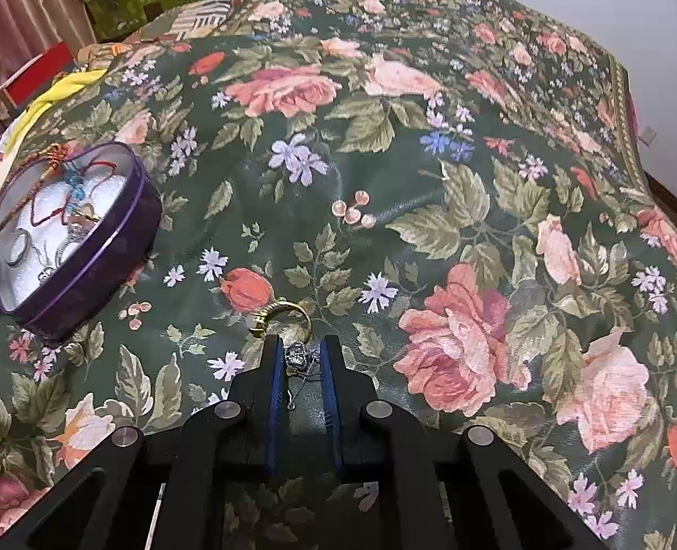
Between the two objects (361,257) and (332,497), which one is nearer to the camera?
(332,497)

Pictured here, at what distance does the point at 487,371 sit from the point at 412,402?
0.032 m

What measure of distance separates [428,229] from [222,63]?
0.176 metres

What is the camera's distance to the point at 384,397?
0.395 feet

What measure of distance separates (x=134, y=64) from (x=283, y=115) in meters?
0.202

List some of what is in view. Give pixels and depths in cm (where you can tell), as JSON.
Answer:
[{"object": "floral bedspread", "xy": [467, 180], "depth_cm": 13.5}, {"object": "small silver trinket", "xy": [299, 356], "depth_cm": 12.5}, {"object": "gold ring", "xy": [288, 316]}]

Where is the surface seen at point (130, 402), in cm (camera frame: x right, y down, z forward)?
(-8.2, 5.3, 10.6)

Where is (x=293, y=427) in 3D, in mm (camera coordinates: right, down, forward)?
(-15, 56, 111)

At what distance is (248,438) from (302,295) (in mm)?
71

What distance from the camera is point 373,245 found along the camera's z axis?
133 millimetres

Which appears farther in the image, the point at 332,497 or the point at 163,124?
the point at 163,124

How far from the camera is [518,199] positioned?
0.129 m

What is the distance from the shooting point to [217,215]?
0.477 ft

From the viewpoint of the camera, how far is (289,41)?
19.2cm

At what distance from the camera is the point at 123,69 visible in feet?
0.699

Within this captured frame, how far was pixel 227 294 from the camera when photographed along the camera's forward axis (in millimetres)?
136

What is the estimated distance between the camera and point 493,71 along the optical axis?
0.931ft

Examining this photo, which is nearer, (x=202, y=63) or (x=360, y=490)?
(x=360, y=490)
